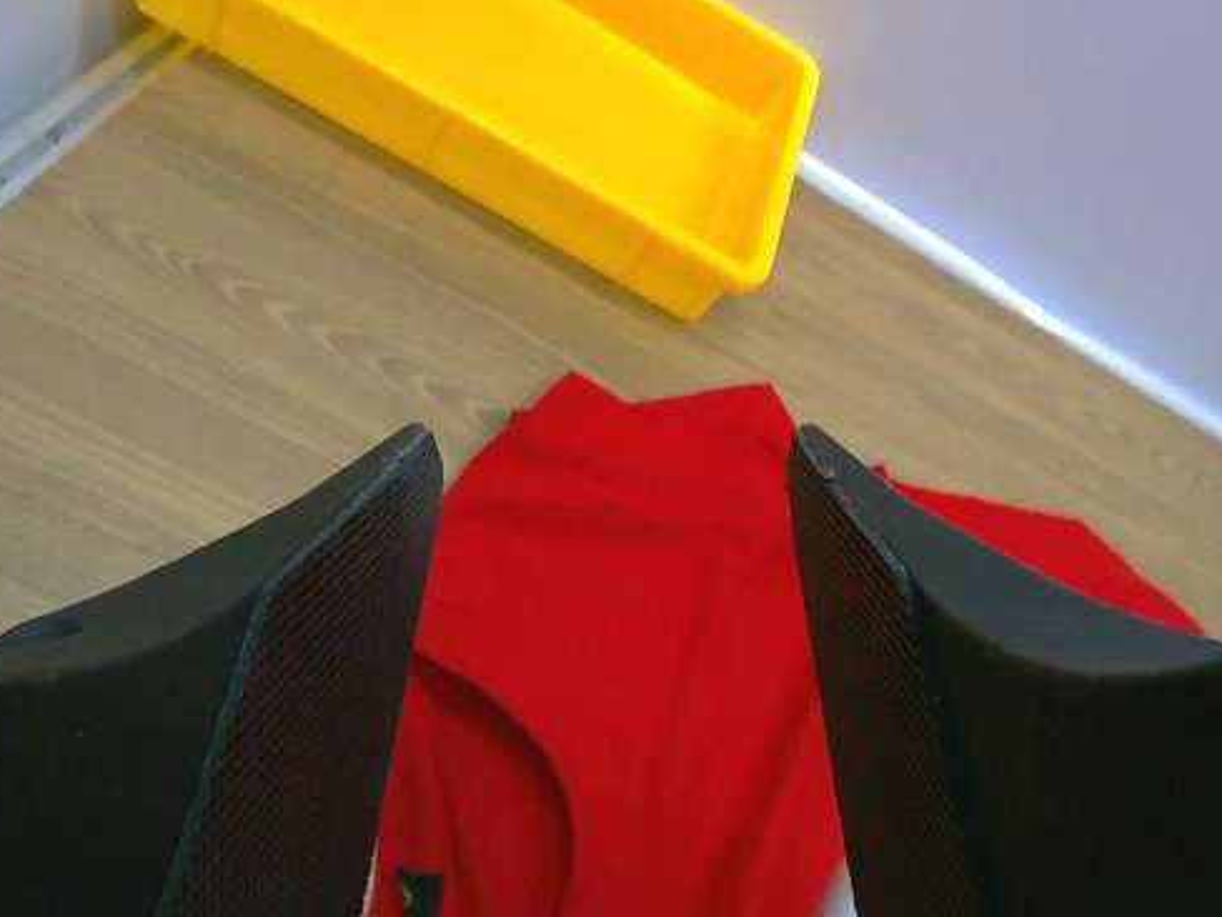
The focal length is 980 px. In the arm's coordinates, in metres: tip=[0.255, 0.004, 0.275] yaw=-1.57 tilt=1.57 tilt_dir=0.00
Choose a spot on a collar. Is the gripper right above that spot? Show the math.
Collar: at (612, 454)
Where the gripper would land: (288, 829)
Gap right in the picture ≈ 0.112 m
Gap up in the picture ≈ 0.178 m
Picture right, in the arm's axes = (cos(yaw), sin(yaw)) = (cos(-1.57), sin(-1.57)) = (0.001, -1.000)
Picture up, in the arm's axes = (-sin(yaw), cos(yaw)) = (1.000, 0.001)
Move = gap right × picture right + gap up × picture up = 0.112 × (0.001, -1.000) + 0.178 × (1.000, 0.001) = (0.178, -0.112) m
Target = tip + move = (0.255, 0.004) + (0.178, -0.112) = (0.433, -0.108) m
Length of the move = √(0.178² + (-0.112)²) = 0.210 m
Lined up (within 0.02 m)? 0.210 ≥ 0.02, so no
